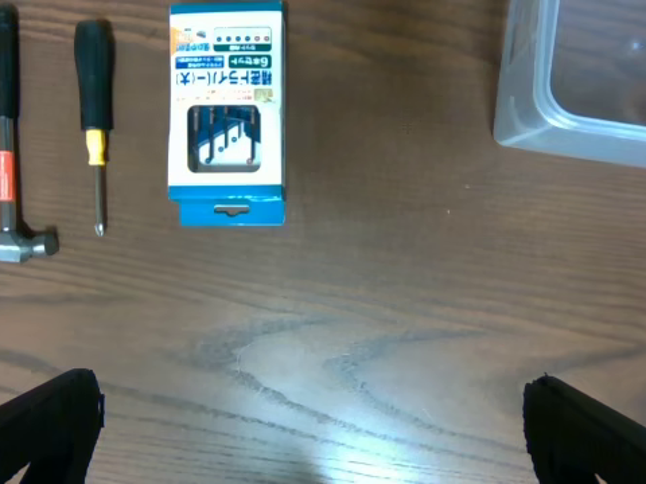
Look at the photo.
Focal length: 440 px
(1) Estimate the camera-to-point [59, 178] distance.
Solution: Depth: 314 mm.
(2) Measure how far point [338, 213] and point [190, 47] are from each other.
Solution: roughly 148 mm
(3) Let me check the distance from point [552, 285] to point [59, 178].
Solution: They're about 359 mm apart.
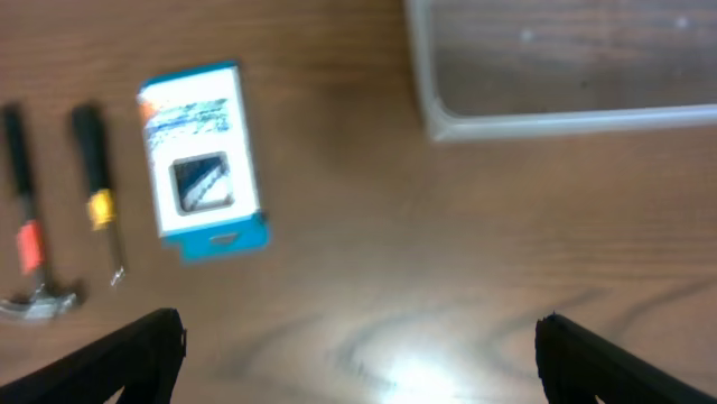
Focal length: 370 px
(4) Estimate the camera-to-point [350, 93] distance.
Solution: Depth: 301 mm.
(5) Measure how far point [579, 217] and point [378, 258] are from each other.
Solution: roughly 163 mm
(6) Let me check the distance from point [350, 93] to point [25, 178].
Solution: They're about 287 mm apart.
